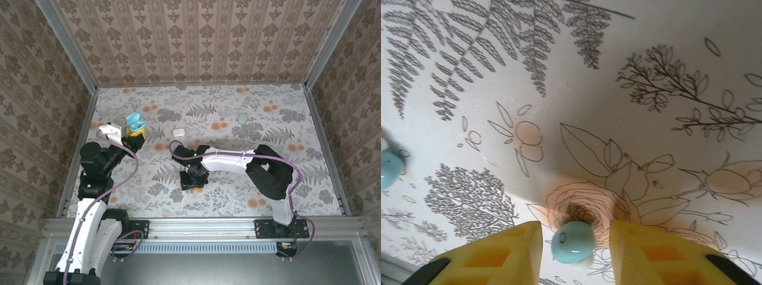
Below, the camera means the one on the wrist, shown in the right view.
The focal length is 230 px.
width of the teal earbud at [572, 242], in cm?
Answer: 1.8 centimeters
